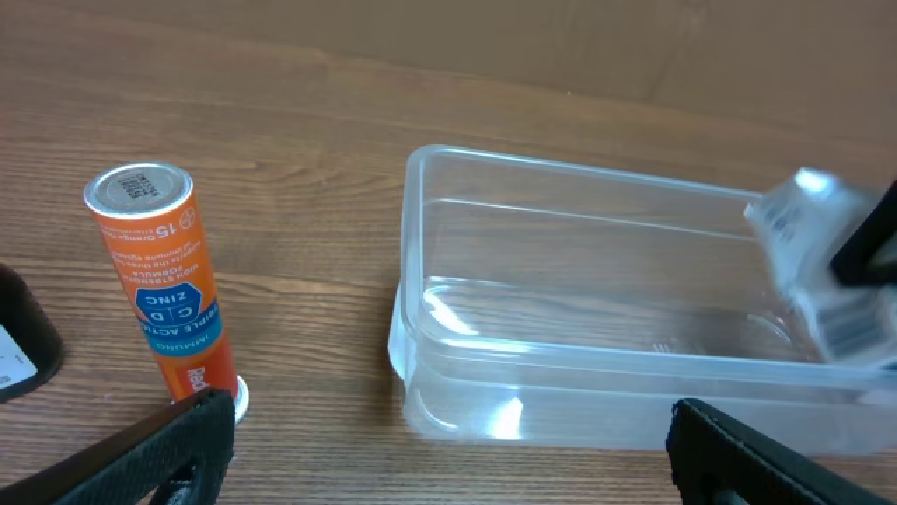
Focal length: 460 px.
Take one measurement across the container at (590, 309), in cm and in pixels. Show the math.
True size ≈ 15.1 cm
Edge pixels: (640, 448), (653, 178)
Size in the image = √((653 − 640)² + (448 − 178)²) = 270 px
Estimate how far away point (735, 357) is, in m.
0.32
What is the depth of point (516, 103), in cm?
54.4
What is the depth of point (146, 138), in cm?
36.3
